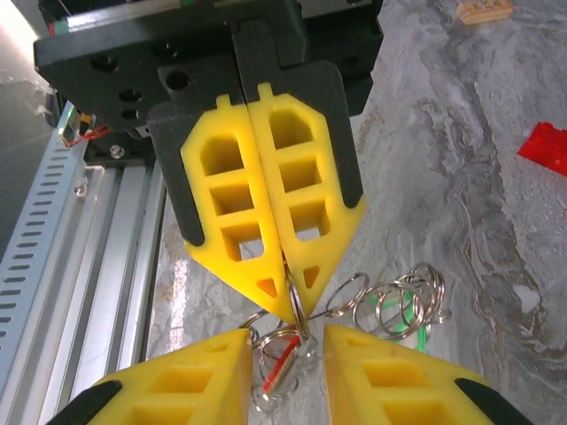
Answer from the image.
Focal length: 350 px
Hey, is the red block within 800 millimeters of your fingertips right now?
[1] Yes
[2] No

1

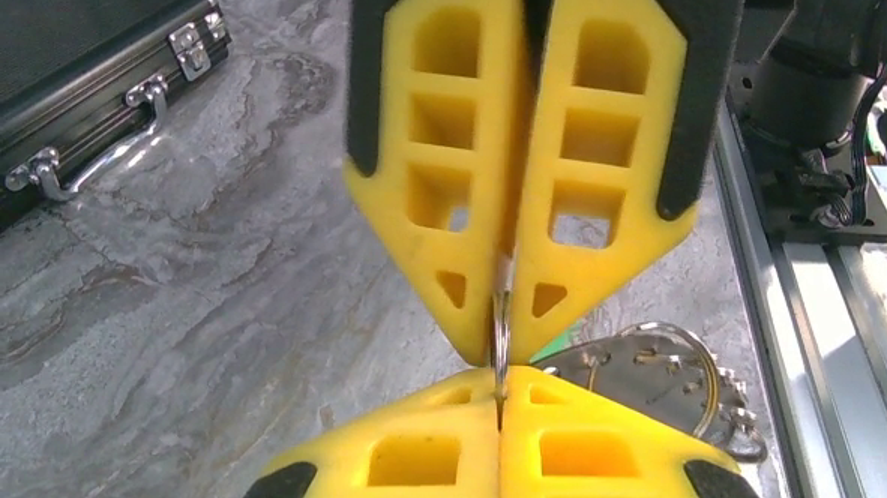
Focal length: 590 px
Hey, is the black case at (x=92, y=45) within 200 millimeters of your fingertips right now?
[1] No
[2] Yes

1

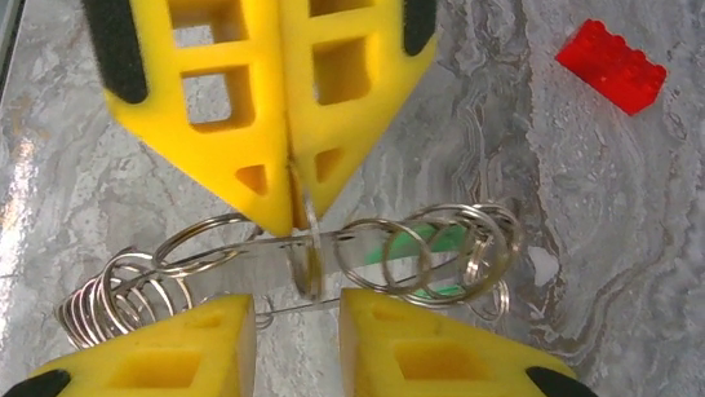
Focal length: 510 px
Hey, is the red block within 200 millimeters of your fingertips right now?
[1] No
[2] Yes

1

